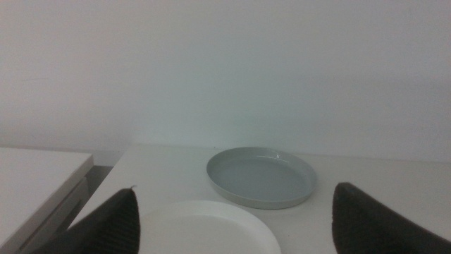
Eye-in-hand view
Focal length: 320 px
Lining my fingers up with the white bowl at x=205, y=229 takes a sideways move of 3.1 centimeters left.
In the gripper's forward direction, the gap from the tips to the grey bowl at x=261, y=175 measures 38.6 centimeters.
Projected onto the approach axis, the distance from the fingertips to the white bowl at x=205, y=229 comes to 23.7 centimeters.
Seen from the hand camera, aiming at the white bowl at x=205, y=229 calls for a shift down.
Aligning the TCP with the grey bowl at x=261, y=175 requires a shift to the right.
